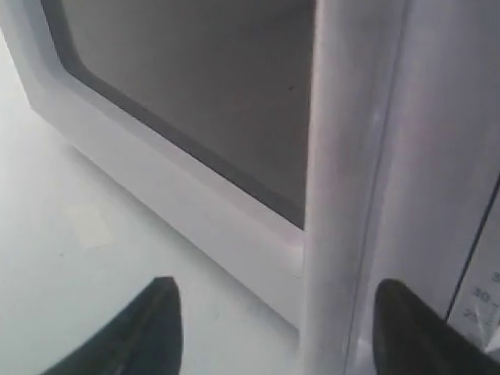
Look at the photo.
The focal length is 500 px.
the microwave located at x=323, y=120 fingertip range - 2 inches.
